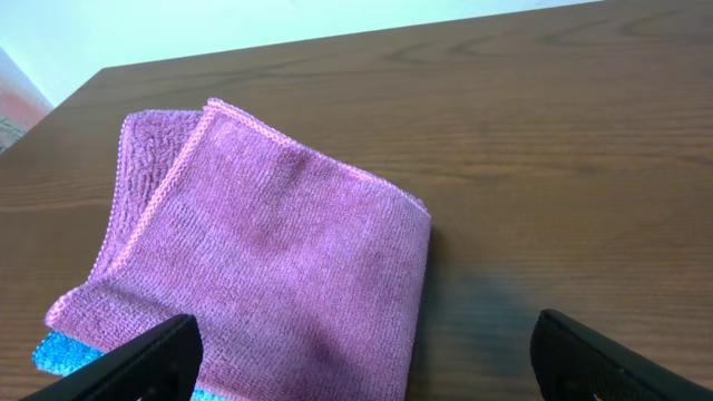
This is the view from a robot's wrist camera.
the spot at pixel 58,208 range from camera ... 0.38 meters
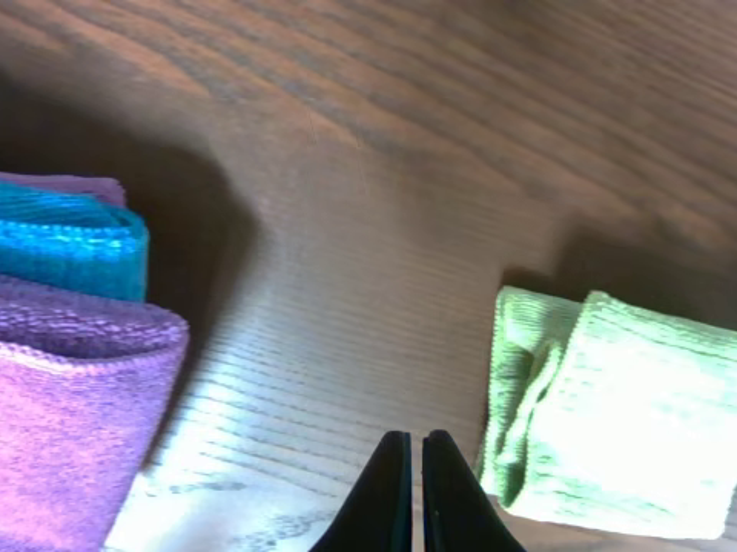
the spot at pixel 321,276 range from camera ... 0.25 meters
